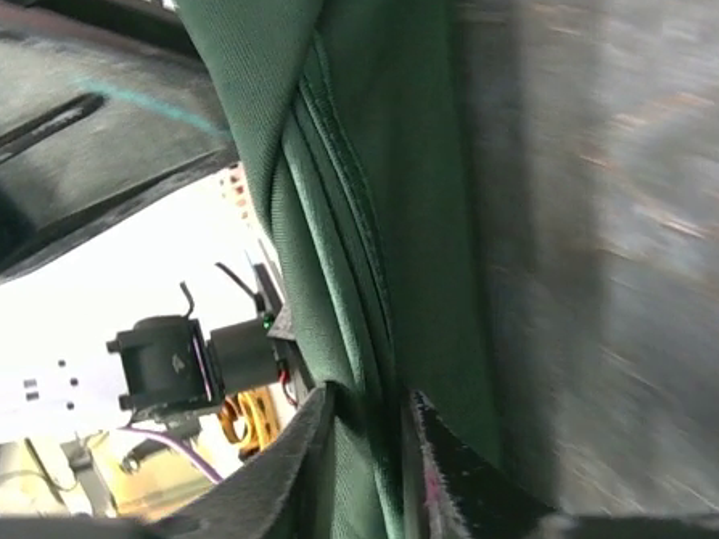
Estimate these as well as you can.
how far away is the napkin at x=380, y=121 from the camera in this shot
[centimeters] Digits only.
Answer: 13.8
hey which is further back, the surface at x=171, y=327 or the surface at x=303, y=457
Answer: surface at x=171, y=327
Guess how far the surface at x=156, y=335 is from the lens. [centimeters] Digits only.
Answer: 53.1
